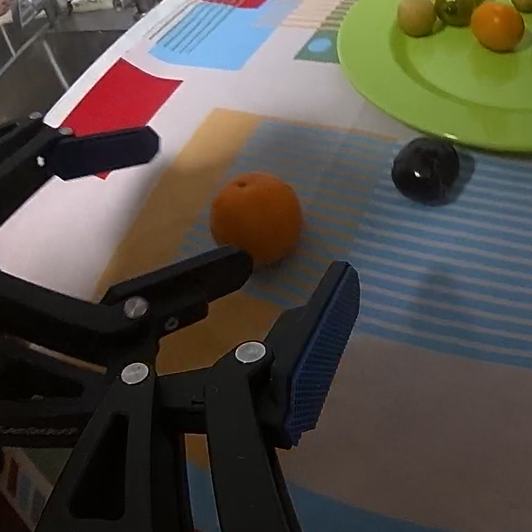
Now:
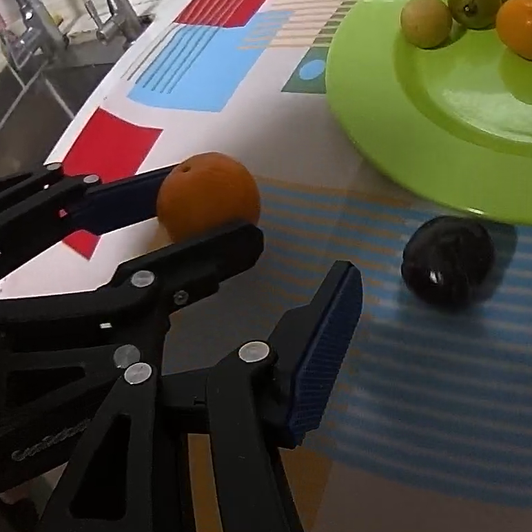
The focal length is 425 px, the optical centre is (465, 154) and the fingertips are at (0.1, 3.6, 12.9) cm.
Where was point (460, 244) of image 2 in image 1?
[438, 153]
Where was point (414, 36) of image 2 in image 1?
[407, 24]
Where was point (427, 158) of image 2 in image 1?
[413, 108]
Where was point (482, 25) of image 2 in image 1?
[459, 23]
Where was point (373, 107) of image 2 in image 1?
[372, 73]
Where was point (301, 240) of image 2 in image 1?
[302, 169]
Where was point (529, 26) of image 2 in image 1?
[495, 23]
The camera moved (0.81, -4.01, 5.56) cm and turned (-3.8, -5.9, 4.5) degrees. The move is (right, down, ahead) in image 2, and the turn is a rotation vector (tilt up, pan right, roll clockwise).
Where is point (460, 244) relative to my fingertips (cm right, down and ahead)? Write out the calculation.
Same point in image 1: (438, 153)
Lens distortion: small
Without the rotation = (438, 153) rotated by (3.8, 5.9, -4.5) degrees = (481, 125)
Shift in y = 125 - 244 = -119 px
Pixels from centre = 125 - 154 = -29 px
Depth = (focal length * move down - pixels from centre * move ahead) / shift = (425 * (-4.01) - (-29) * 5.56) / (-119) = (-1704.25 - (-161.24)) / (-119) = -1543.01 / (-119) = 13.0 cm
Right of the camera = (x - centre x) * depth / focal length = (460 - 465) * 13.0 / 425 = -0.2 cm
Down from the camera = (y - centre y) * depth / focal length = (244 - 154) * 13.0 / 425 = 2.8 cm
Offset = (right, down, depth) - fingertips = (-0.2, 2.8, 13.0) - (0.1, 3.6, 12.9) = (-0.3, -0.8, 0.1) cm
Would closing now pinch that exact spot? yes
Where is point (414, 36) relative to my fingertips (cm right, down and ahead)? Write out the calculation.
Same point in image 1: (407, 24)
Lens distortion: small
Without the rotation = (407, 24) rotated by (3.8, 5.9, -4.5) degrees = (439, -3)
Shift in y = -3 - 36 = -39 px
Pixels from centre = -3 - 154 = -157 px
Depth = (focal length * move down - pixels from centre * move ahead) / shift = (425 * (-4.01) - (-157) * 5.56) / (-39) = (-1704.25 - (-872.92)) / (-39) = -831.33 / (-39) = 21.3 cm
Right of the camera ~ -2.6 cm
Down from the camera ~ -6.1 cm
Offset = (right, down, depth) - fingertips = (-2.6, -6.1, 21.3) - (0.1, 3.6, 12.9) = (-2.7, -9.7, 8.4) cm
Would closing now pinch that exact spot? no
